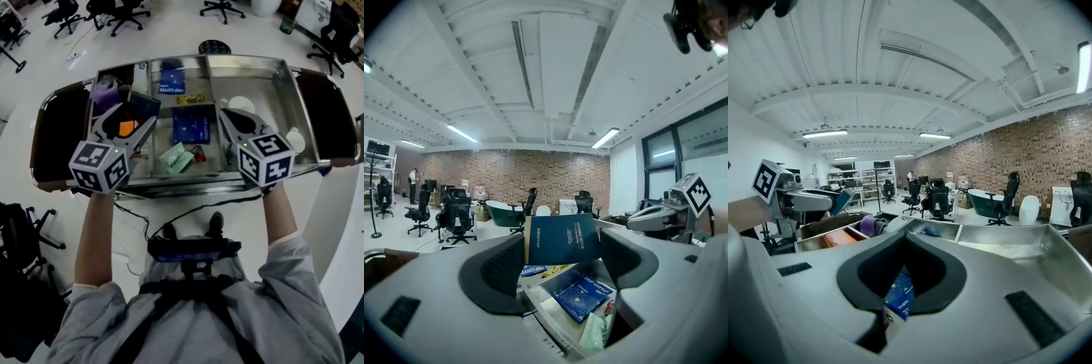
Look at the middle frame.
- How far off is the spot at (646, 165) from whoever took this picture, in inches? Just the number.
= 82.6
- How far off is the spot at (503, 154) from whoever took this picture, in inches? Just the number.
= 142.5
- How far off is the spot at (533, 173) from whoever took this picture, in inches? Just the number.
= 140.7
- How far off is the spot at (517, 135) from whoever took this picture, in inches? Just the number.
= 138.9
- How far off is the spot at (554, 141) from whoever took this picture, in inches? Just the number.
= 122.7
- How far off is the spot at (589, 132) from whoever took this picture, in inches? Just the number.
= 89.3
